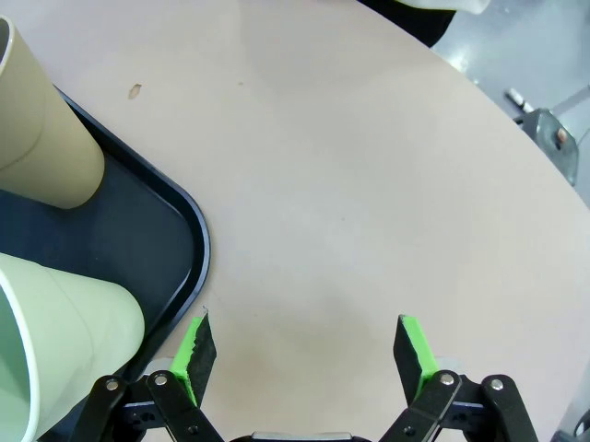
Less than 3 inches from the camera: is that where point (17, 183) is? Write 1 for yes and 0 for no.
0
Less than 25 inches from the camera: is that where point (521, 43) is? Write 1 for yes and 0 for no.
0
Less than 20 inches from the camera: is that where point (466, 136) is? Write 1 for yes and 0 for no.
1
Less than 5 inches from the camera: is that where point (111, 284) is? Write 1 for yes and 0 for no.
0
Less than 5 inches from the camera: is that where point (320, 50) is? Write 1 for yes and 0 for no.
0
